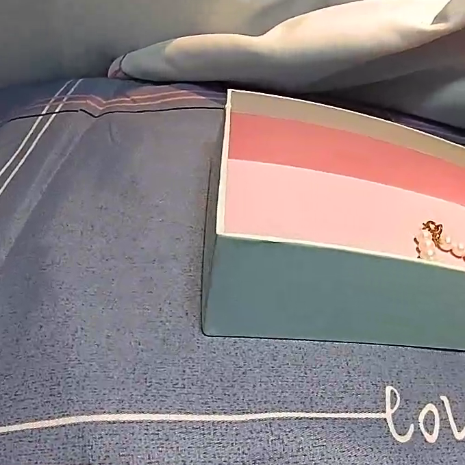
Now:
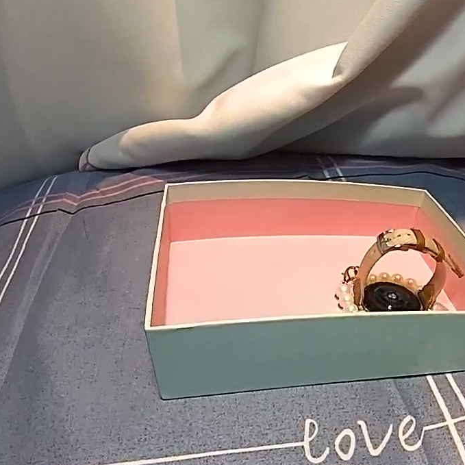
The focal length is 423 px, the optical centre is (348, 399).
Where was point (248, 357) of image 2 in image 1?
[335, 298]
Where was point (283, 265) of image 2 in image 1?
[346, 207]
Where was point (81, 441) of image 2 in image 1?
[89, 377]
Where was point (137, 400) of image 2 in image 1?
[171, 333]
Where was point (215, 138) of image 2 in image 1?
[281, 60]
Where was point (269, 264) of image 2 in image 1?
[331, 203]
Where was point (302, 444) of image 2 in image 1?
[384, 415]
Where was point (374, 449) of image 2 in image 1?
[458, 432]
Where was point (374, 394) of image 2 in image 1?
[453, 367]
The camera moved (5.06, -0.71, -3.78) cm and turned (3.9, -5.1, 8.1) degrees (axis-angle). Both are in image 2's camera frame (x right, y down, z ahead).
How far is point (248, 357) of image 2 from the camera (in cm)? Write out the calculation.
In image 1: (335, 298)
Lens distortion: small
Corrected for the turn = (335, 298) rotated by (-3.9, 5.1, -8.1) degrees = (361, 328)
Parallax in x = 361 − 248 = 113 px
Pixels from centre = 361 − 348 = 13 px
Depth = (focal length × move right − pixels from centre × move ahead) ÷ parallax = (423 × 5.06 − 13 × (-3.78)) ÷ 113 = (2140.38 − (-49.14)) ÷ 113 = 2189.52 ÷ 113 = 19.4 cm
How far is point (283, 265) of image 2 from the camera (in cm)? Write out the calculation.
In image 1: (346, 207)
Lens distortion: too large to triangulate
Estimated depth ≈ 28.4 cm
